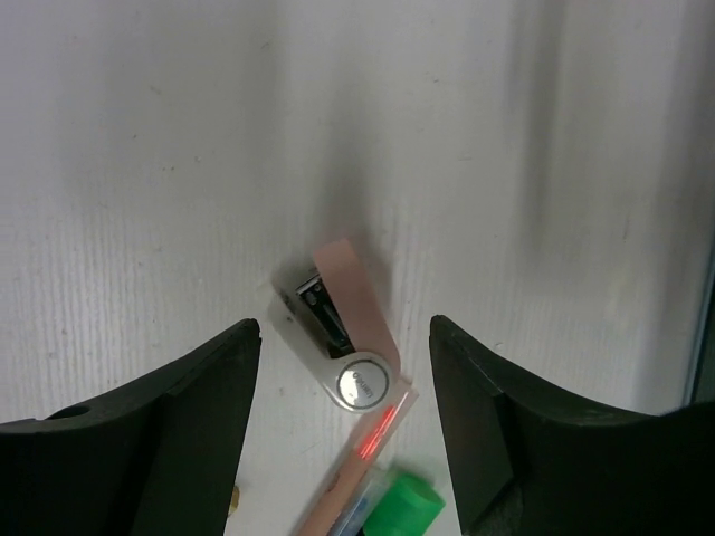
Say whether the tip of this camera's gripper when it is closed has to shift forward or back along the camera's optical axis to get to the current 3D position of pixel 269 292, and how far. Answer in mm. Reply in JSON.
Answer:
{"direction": "forward", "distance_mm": 39}

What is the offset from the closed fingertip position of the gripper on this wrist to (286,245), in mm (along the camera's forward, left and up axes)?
(36, 25, 30)

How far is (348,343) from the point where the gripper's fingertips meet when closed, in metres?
0.03

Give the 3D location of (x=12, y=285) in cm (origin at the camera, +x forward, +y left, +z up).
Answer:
(17.2, 13.7, -0.6)

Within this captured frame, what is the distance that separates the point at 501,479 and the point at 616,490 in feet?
0.10

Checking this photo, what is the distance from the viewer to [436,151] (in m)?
0.19

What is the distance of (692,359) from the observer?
0.736 feet

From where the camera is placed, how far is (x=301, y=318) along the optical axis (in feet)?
0.58

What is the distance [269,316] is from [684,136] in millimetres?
206

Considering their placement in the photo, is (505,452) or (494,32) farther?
(494,32)

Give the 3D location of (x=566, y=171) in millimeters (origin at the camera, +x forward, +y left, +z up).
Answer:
(197, -93, 45)

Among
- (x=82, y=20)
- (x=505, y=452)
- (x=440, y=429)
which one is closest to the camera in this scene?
(x=505, y=452)

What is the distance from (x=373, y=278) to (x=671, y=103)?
0.16m

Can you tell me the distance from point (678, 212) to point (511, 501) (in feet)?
0.66

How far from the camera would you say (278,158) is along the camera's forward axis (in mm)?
178

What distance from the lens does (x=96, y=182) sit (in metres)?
0.17

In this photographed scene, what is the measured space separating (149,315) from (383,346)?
3.85 inches

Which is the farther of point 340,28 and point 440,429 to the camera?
point 440,429

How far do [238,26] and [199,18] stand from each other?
0.01m

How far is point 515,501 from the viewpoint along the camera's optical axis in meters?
0.07

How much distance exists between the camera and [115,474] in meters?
0.06

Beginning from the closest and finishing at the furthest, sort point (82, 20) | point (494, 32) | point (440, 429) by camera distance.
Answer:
point (82, 20) < point (494, 32) < point (440, 429)

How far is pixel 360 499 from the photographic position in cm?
21.0

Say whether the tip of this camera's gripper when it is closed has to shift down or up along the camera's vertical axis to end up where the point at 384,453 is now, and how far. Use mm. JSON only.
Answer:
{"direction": "down", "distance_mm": 69}

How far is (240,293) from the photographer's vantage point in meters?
0.19

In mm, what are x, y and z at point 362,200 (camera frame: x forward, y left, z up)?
(186, -1, 30)

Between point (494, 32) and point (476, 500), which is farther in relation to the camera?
point (494, 32)
